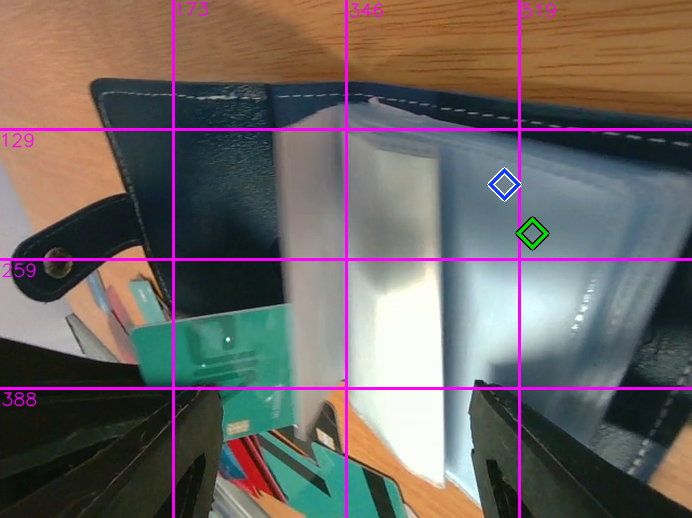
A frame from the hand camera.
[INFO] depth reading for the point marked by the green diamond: 2.9 inches
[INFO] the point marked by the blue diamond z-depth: 2.9 inches
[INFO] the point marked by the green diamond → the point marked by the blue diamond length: 0.4 inches
